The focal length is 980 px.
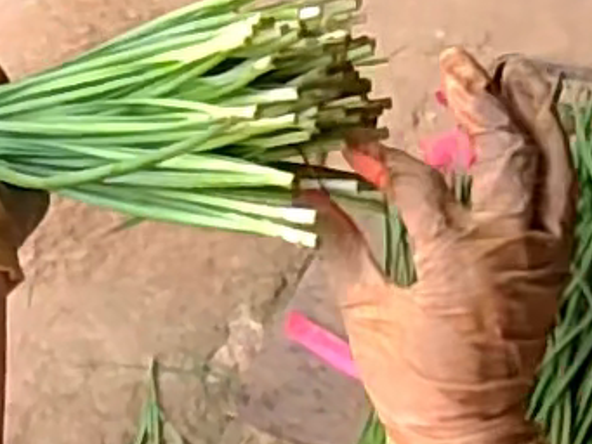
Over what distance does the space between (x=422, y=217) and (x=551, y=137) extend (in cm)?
5.5

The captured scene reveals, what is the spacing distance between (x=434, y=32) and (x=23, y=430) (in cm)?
77.5

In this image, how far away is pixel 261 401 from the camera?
27.99 inches

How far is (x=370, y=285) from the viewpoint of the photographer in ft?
1.15

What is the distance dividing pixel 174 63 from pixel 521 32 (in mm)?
1097

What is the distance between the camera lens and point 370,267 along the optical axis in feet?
1.15

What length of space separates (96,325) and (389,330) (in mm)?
754

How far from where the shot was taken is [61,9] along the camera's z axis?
1448mm

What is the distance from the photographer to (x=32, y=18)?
1.43 m

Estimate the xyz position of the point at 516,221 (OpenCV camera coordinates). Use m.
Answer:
(0.075, 0.000, 0.334)

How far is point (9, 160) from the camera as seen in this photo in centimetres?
39.6

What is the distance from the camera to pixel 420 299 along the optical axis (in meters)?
0.33

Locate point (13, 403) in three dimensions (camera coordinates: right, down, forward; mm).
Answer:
(-281, 180, 962)

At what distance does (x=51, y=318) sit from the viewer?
1.04 metres

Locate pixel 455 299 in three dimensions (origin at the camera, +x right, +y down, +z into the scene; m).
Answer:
(0.053, 0.026, 0.326)

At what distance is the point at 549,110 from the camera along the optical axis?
0.35 metres
